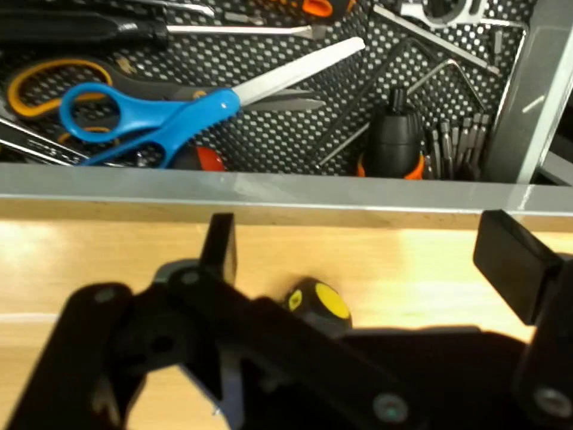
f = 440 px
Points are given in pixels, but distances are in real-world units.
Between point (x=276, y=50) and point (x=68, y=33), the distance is 14.1 centimetres.
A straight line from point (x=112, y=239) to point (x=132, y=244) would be 0.9 centimetres long.
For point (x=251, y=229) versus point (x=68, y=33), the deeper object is point (x=68, y=33).
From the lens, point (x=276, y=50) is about 33.4 centimetres away.
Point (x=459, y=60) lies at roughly 36.1 centimetres from the camera.
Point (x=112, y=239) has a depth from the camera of 21.4 centimetres.
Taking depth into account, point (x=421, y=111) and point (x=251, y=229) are 22.4 centimetres apart.
